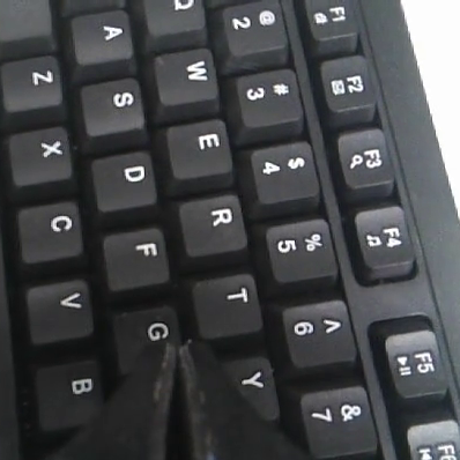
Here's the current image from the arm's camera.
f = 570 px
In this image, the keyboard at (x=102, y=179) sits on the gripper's left.
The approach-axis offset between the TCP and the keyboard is 3.2 centimeters.
